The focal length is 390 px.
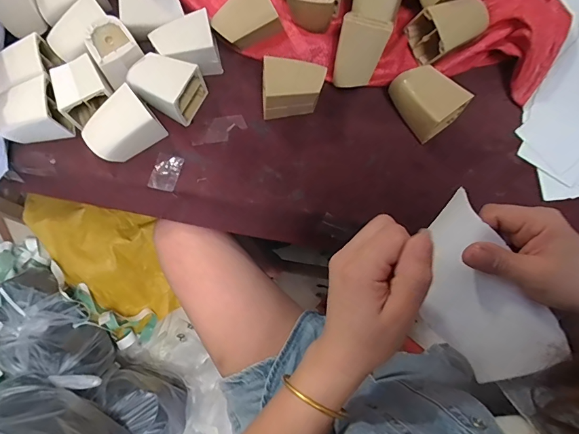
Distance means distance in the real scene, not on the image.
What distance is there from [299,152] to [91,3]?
1.008ft

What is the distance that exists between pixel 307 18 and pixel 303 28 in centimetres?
1.6

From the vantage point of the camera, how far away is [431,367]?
0.489 metres

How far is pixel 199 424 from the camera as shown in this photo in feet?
3.330

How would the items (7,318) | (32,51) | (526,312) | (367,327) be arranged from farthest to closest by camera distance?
(7,318) → (32,51) → (526,312) → (367,327)

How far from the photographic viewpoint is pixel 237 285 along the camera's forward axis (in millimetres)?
495

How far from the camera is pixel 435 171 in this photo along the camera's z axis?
47.7cm

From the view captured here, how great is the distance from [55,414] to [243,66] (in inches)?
29.09

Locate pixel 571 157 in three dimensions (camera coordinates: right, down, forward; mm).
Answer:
(339, -72, 486)

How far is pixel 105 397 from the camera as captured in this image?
2.832 ft

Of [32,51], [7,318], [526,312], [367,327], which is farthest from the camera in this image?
[7,318]

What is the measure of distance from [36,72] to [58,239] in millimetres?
670

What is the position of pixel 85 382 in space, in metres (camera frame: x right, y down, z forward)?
(-0.451, 0.365, 0.830)

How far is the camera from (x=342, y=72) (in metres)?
0.465

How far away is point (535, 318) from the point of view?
31.0 cm

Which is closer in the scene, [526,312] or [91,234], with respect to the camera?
[526,312]

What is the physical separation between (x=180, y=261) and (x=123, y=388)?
1.873 feet

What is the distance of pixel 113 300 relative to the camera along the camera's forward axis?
3.358 feet

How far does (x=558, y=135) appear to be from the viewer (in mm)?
487

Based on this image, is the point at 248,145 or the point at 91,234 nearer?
the point at 248,145

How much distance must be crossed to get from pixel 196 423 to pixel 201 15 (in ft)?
3.204

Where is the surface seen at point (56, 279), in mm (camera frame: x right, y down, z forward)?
(-600, 160, 962)

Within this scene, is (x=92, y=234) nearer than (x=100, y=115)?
No
